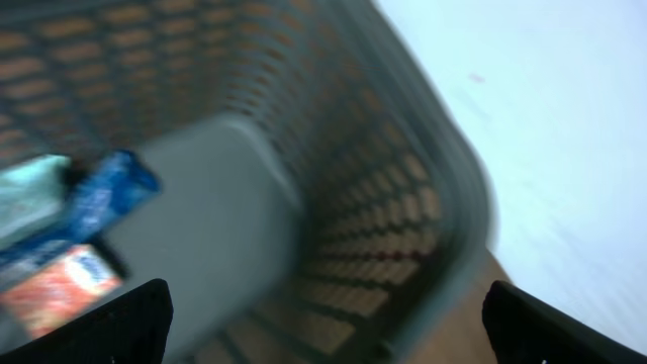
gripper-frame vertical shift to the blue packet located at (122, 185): 0.085 m down.
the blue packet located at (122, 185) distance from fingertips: 0.338 m.
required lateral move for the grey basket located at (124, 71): Left.
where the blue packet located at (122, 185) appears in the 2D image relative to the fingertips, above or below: Above.
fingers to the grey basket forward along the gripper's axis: 0.217 m.
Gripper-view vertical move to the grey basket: Up.
